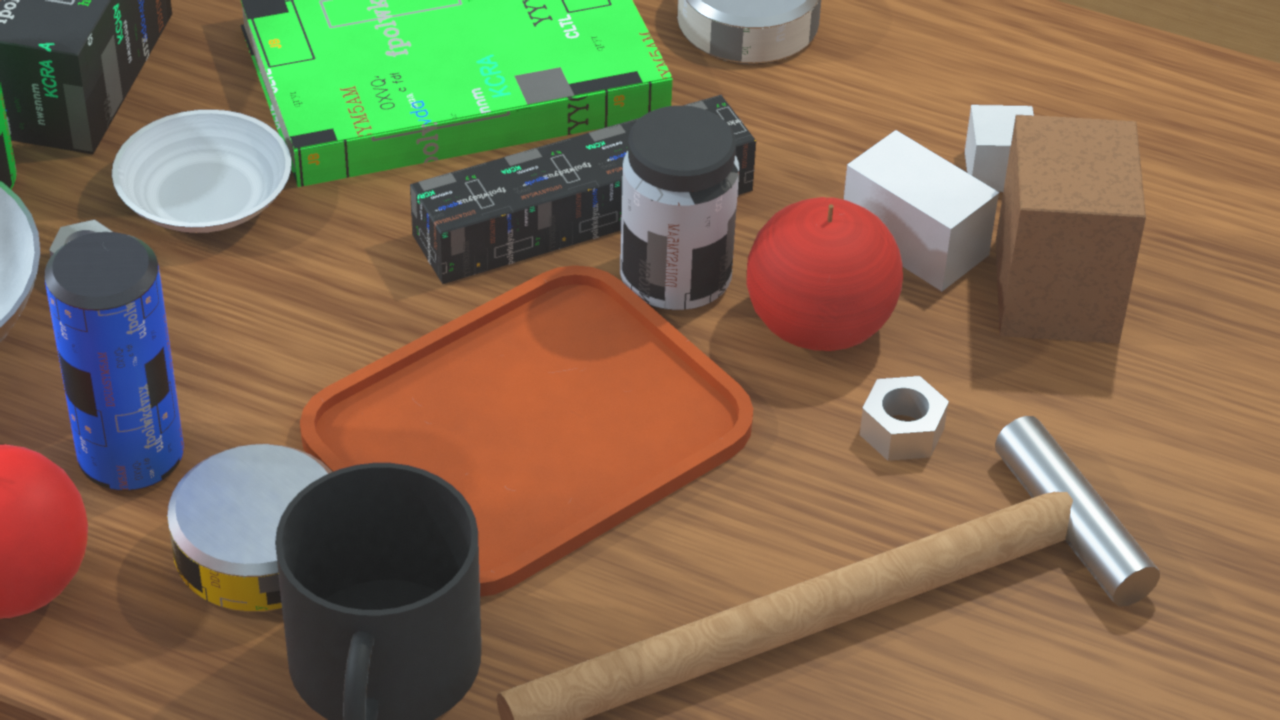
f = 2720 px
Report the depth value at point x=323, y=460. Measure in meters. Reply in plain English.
1.36 m or so.
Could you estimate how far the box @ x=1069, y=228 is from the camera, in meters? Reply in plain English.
Estimated at 1.40 m.
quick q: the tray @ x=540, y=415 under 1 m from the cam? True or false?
False
